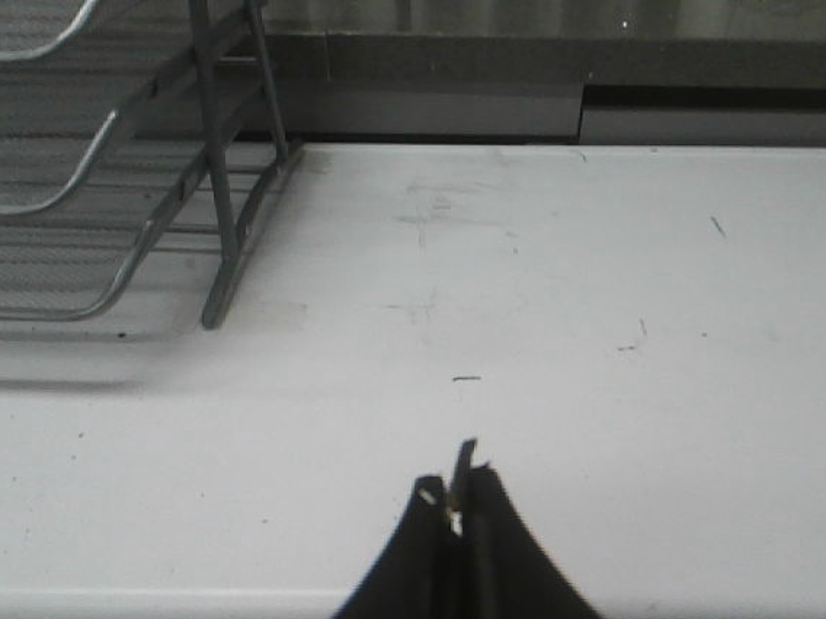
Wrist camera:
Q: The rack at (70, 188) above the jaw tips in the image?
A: Yes
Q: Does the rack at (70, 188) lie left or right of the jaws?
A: Left
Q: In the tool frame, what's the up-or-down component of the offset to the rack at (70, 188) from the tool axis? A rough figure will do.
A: 0.02m up
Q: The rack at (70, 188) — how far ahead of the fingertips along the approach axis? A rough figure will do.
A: 0.22m
